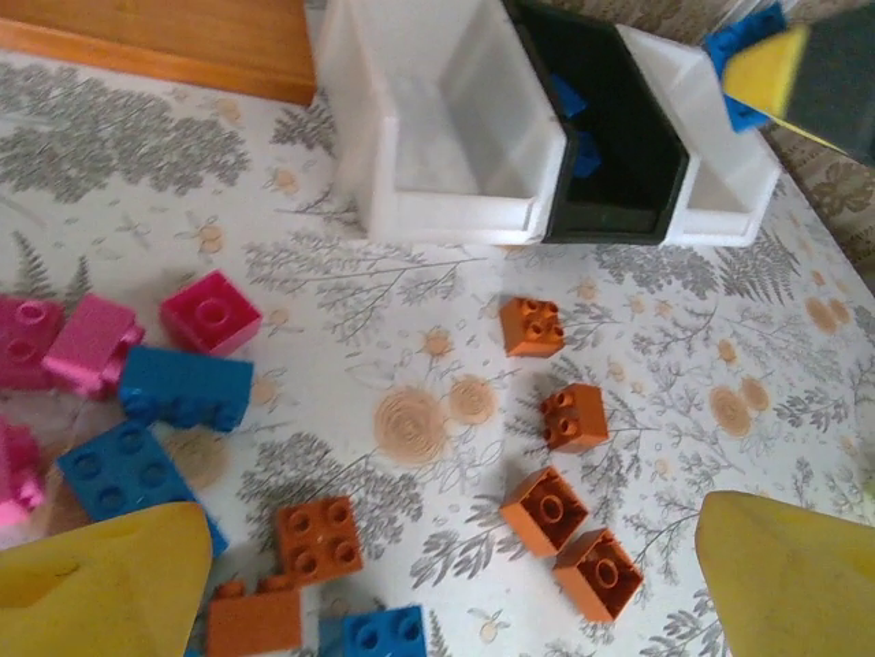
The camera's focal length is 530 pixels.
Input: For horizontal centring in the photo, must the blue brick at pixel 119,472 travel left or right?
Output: right
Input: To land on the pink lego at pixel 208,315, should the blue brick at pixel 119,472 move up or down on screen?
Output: up
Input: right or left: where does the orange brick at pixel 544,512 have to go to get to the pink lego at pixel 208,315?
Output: left
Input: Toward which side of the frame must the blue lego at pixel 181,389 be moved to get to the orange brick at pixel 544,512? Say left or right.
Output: right
